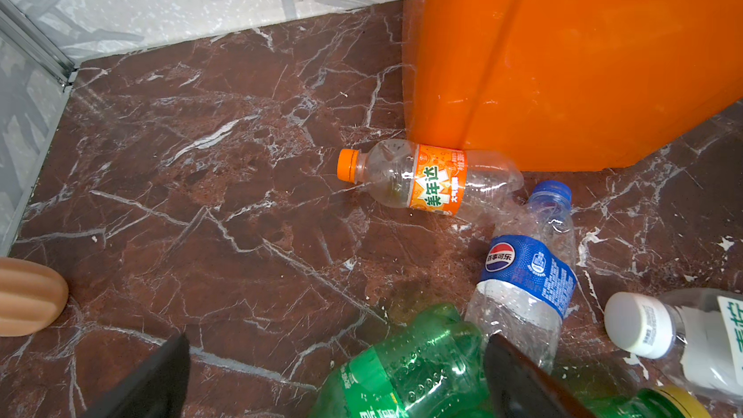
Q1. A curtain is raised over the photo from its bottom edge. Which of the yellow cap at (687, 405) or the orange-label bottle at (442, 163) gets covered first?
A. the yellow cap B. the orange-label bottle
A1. A

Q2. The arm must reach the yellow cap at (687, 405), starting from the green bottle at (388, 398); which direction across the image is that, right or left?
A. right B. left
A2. A

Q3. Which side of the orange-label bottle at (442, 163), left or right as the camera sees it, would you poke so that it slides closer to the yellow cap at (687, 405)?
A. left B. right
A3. A

